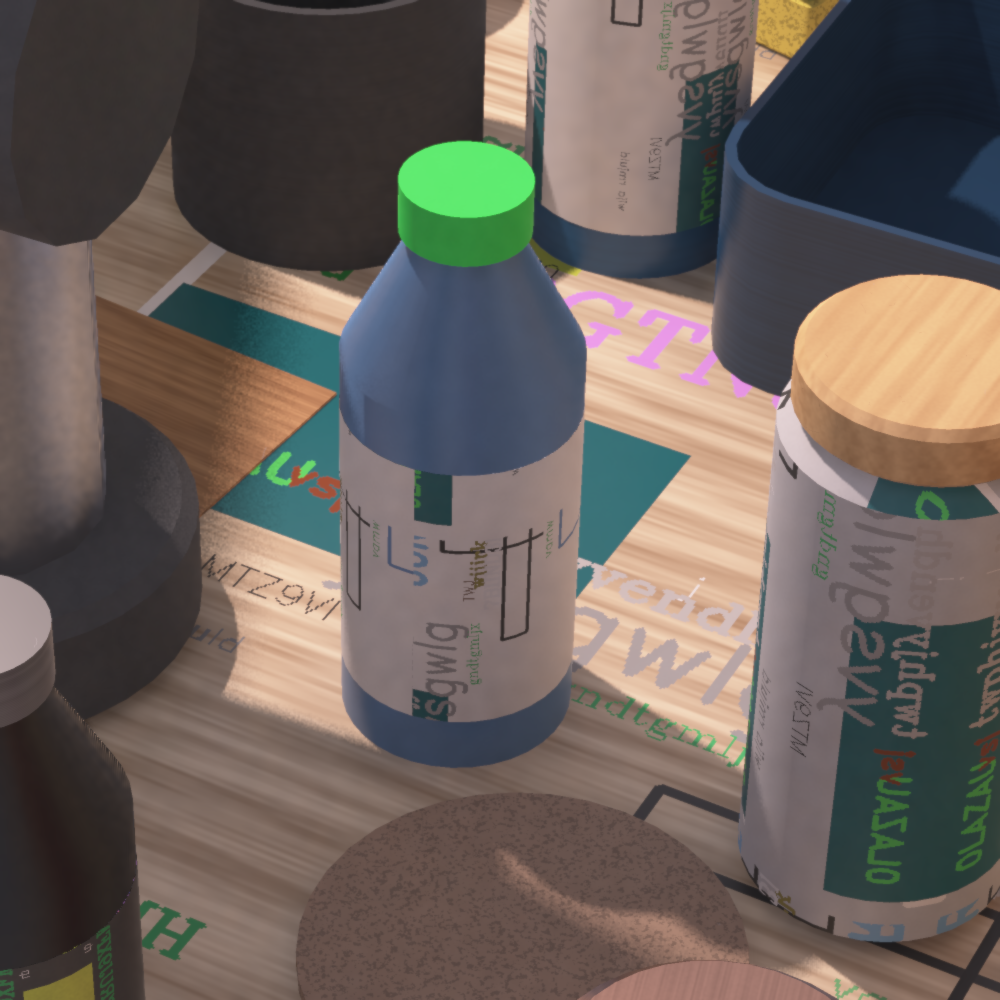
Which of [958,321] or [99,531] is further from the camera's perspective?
[99,531]

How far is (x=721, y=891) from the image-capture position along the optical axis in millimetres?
807

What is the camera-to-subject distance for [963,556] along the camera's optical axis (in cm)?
72.2

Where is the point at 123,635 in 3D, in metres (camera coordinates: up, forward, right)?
(-0.032, 0.840, -0.090)

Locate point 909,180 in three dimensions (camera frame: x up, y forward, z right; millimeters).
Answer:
(95, 1040, 121)

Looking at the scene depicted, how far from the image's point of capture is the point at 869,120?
1056mm

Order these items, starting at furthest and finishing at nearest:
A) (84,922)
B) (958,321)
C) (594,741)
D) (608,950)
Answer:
(594,741), (608,950), (958,321), (84,922)

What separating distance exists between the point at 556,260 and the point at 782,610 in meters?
0.275

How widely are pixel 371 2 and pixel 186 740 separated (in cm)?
28.8

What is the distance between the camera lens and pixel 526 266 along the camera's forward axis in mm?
778

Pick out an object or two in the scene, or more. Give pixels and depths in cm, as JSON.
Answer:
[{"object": "jar", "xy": [881, 618], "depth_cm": 73.4}]

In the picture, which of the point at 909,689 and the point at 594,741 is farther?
the point at 594,741

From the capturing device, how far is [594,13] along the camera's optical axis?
0.952 metres

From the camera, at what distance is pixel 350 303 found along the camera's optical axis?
990mm

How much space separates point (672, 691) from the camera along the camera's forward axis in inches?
34.11

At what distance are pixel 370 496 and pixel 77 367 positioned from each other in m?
0.078

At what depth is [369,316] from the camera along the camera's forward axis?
0.787 metres

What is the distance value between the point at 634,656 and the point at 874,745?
12.9 cm
